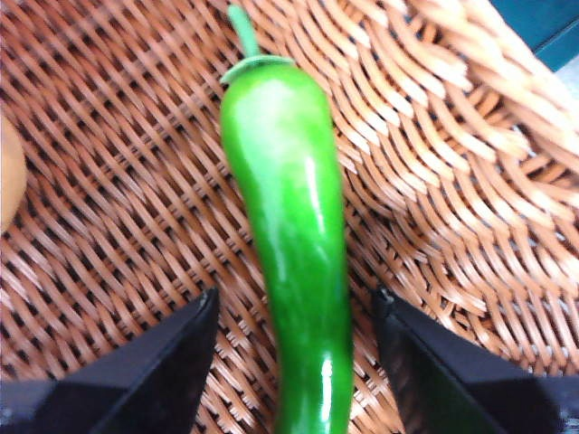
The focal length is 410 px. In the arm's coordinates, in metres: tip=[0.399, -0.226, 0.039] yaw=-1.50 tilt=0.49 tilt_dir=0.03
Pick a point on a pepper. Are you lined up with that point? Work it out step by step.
Pepper: at (289, 243)
Going straight down, the gripper lands at: (299, 316)
Error right in the picture ≈ -0.003 m
Error up in the picture ≈ 0.021 m
Picture right, in the arm's axes = (cos(yaw), sin(yaw)) = (cos(-1.50), sin(-1.50)) = (0.071, -0.997)
Picture up, in the arm's axes = (-sin(yaw), cos(yaw)) = (0.997, 0.071)
Move = error right * picture right + error up * picture up = -0.003 * (0.071, -0.997) + 0.021 * (0.997, 0.071) = (0.021, 0.004) m
New position = tip + move = (0.399, -0.226) + (0.021, 0.004) = (0.420, -0.222) m
Length of the move = sqrt(0.021^2 + 0.004^2) = 0.021 m
Lined up (within 0.02 m)? 0.021 >= 0.02, so no
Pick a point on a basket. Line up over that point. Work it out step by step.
Basket: at (136, 180)
Going straight down, the gripper lands at: (299, 316)
Error right in the picture ≈ -0.055 m
Error up in the picture ≈ 0.045 m
Picture right, in the arm's axes = (cos(yaw), sin(yaw)) = (cos(-1.50), sin(-1.50)) = (0.071, -0.997)
Picture up, in the arm's axes = (-sin(yaw), cos(yaw)) = (0.997, 0.071)
Move = error right * picture right + error up * picture up = -0.055 * (0.071, -0.997) + 0.045 * (0.997, 0.071) = (0.041, 0.058) m
New position = tip + move = (0.399, -0.226) + (0.041, 0.058) = (0.440, -0.168) m
Length of the move = sqrt(0.041^2 + 0.058^2) = 0.071 m
Lined up before the move (within 0.02 m)? 0.071 >= 0.02, so no
